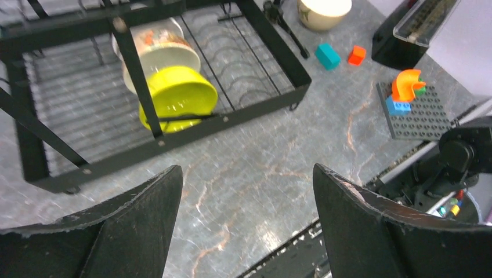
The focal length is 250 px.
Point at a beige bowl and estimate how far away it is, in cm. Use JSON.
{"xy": [322, 13], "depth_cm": 49.7}
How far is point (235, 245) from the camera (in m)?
0.346
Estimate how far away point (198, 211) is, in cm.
36.0
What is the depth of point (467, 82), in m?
0.567
